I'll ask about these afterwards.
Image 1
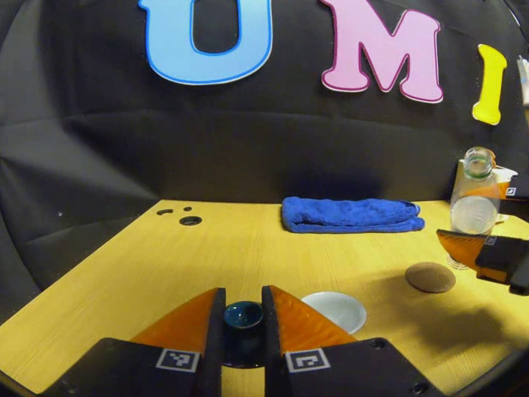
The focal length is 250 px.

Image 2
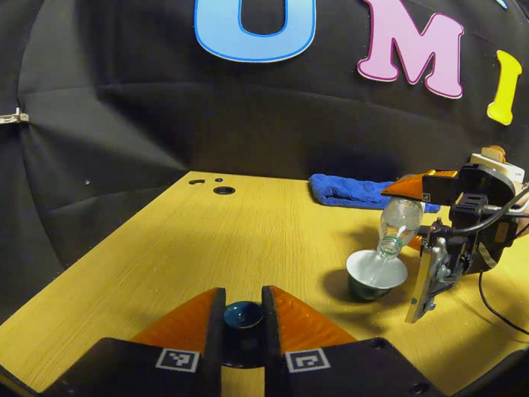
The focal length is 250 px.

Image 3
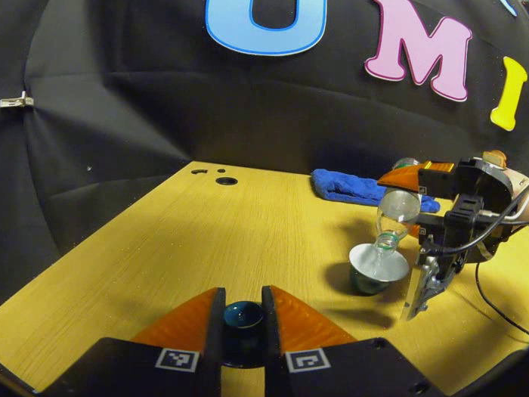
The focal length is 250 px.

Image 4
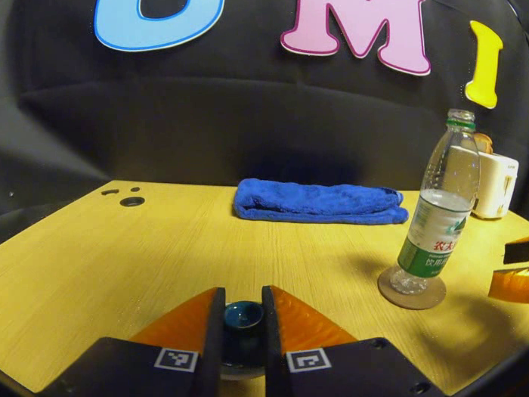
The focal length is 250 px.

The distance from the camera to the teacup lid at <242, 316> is 114 mm.
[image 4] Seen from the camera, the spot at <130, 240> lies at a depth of 324 mm.
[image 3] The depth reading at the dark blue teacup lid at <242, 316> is 98 mm.
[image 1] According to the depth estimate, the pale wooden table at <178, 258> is 409 mm from the camera.
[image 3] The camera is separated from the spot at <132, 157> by 614 mm.
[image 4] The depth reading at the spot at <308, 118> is 465 mm.
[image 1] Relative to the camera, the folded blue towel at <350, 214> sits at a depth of 565 mm.
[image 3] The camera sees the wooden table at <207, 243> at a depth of 347 mm.
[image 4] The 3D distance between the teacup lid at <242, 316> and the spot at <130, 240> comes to 287 mm.
